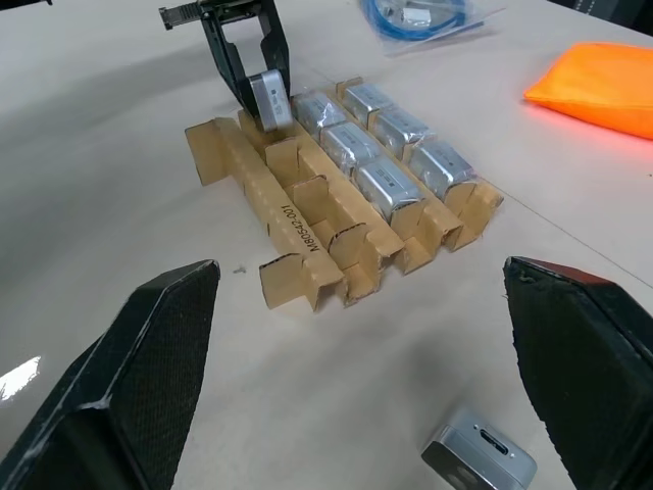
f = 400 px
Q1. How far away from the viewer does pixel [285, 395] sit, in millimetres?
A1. About 226 millimetres.

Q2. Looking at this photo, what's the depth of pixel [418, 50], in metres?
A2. Roughly 0.468 metres from the viewpoint.

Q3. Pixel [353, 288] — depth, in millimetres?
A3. Estimated at 257 millimetres.

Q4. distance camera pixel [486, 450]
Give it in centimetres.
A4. I'd say 17.6 centimetres.

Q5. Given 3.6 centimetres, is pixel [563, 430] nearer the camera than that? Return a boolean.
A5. false

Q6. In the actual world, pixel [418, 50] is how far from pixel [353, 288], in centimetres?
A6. They're about 34.4 centimetres apart.

